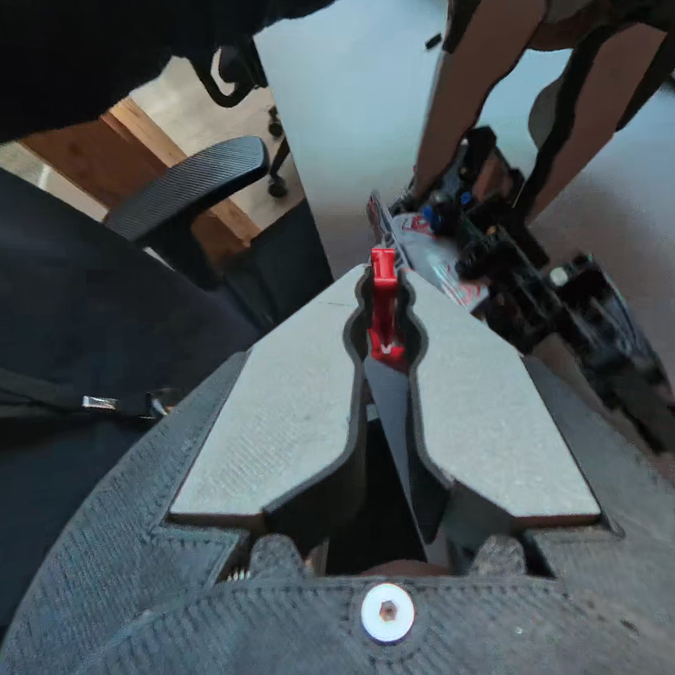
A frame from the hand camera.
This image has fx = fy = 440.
1. does point [667, 396] exceed 30 centimetres in distance from the camera
Yes or no?
no
2. How far from the camera would you say the black chair armrest at [198, 182] is?
49.3 centimetres
3. Give me the depth of the lego model at [529, 288].
14.7 centimetres
4. Camera distance of point [640, 403]?
13.2 centimetres
5. Work out how far point [353, 528] is from the camera's viewpoint.
26.2 centimetres
6. I wonder if point [315, 199] is further away from the camera than point [650, 44]. Yes or no?
yes
7. What's the distance from my viewpoint to point [260, 260]?
48.6 centimetres
8. Give me the range from the camera to point [20, 384].
25.0 centimetres
